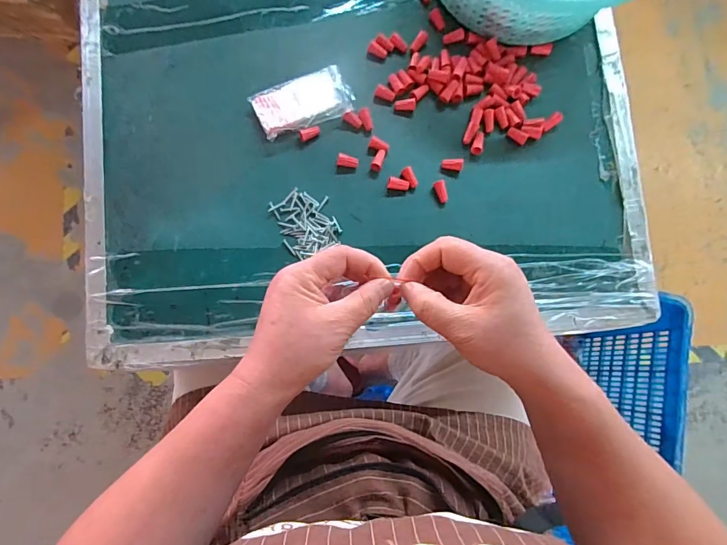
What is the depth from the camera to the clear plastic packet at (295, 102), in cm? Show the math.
Opposite edges: (258, 120), (350, 87)
Real span across the line of sight ≈ 10.6 cm
Span in pixels = sqrt((350 - 258)^2 + (120 - 87)^2) = 98 px
Focal length ≈ 430 px
Distance = focal length * real span / span in pixels = 430 * 10.6 / 98 = 46.5 cm
